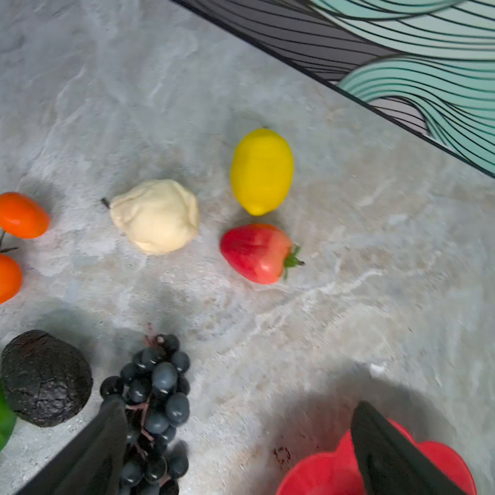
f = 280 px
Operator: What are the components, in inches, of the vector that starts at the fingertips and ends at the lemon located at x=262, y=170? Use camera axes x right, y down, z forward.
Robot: (0.9, -5.0, 7.1)
